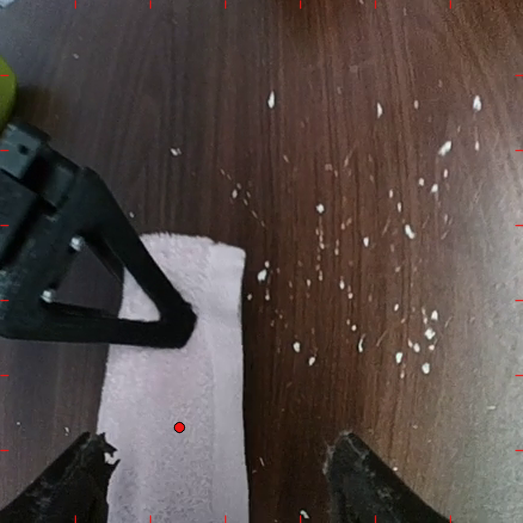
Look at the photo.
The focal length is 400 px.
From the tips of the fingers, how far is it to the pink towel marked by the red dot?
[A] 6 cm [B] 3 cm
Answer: A
